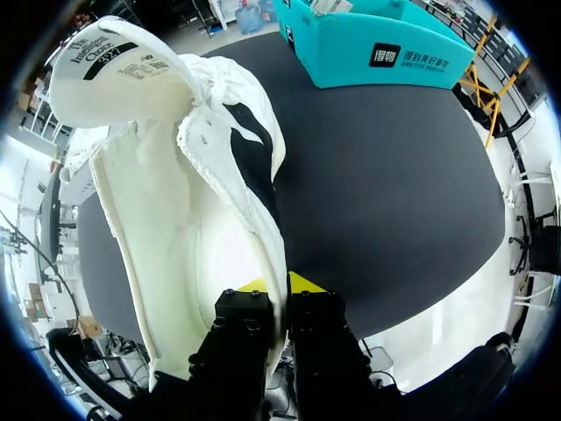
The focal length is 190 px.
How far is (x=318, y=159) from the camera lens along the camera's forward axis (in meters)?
0.26

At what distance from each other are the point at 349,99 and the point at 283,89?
0.392ft

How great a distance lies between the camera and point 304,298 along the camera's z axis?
3.15 inches

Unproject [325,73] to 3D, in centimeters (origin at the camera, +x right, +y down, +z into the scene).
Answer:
(7.2, -22.1, 24.2)

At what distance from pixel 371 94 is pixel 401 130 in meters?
0.09

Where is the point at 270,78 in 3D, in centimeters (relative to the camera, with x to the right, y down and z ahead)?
(-2.2, -25.2, 30.1)

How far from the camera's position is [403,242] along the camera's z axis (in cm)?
22.1

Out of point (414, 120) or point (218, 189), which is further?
point (414, 120)

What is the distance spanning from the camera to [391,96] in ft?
0.86

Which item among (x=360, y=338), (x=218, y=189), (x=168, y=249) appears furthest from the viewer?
(x=360, y=338)

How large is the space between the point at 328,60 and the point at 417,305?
404 mm

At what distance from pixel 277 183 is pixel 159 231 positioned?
165 millimetres

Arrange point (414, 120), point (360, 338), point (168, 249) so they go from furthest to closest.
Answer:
point (414, 120) > point (360, 338) > point (168, 249)

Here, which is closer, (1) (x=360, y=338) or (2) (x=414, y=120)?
(1) (x=360, y=338)

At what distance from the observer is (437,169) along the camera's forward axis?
23.0 centimetres

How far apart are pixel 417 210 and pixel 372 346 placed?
37.96 inches

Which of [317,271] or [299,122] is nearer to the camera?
[317,271]

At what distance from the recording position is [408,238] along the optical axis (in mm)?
221

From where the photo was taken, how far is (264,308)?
2.83 inches

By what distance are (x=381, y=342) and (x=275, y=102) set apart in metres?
1.19

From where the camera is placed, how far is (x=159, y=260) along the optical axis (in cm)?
14.6

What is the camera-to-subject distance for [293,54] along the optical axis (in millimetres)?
310

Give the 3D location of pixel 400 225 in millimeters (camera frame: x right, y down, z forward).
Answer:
(169, 27, 226)
